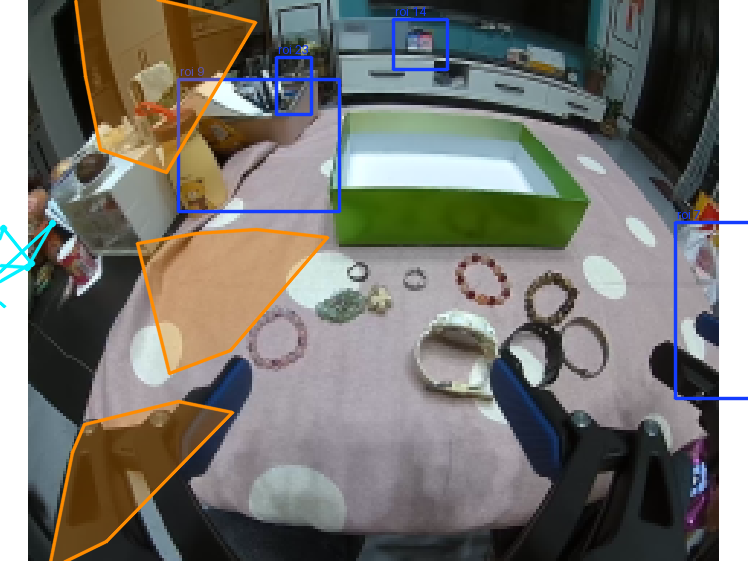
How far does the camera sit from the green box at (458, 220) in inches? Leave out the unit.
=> 10.7
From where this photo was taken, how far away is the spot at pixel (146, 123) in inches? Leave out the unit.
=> 14.9
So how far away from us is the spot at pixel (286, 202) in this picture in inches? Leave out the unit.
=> 14.0
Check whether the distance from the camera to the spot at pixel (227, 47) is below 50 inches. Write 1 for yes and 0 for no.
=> 0
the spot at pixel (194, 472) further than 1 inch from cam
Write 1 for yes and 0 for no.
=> 1
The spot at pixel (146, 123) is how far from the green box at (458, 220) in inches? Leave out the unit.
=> 23.4
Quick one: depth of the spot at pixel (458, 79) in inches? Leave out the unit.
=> 61.5
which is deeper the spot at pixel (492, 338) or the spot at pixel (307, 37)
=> spot at pixel (307, 37)
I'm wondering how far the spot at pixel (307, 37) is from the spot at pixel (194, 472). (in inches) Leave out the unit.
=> 90.7
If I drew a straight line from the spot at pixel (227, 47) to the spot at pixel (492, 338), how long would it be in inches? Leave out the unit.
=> 151.1
